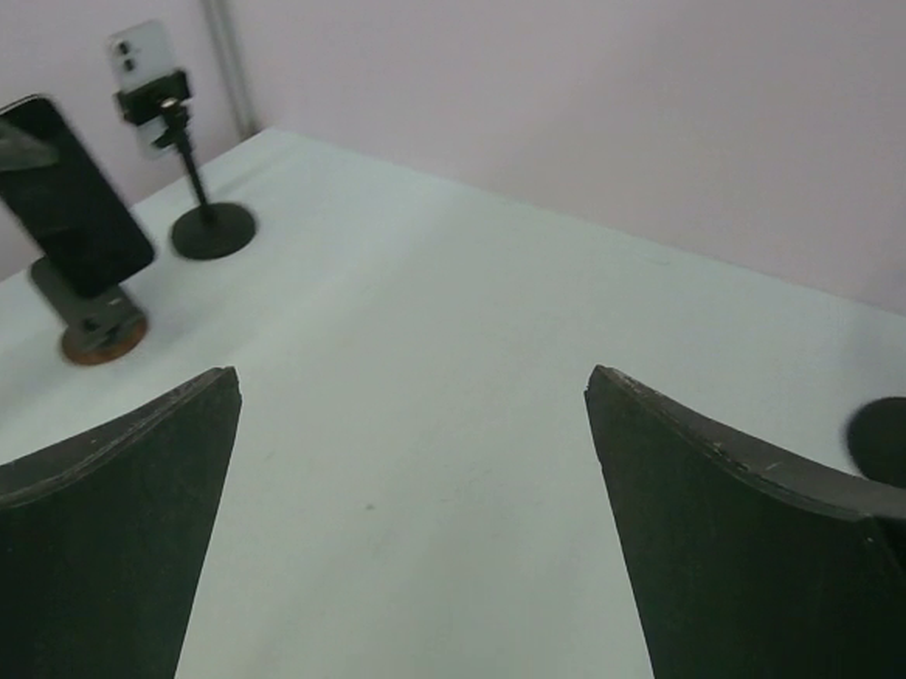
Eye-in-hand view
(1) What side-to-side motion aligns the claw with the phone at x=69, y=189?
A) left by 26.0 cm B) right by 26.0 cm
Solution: A
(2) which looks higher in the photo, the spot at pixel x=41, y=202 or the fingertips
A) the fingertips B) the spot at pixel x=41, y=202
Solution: B
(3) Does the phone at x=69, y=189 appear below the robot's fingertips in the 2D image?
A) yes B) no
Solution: B
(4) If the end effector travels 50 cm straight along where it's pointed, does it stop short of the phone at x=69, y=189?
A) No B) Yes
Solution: A
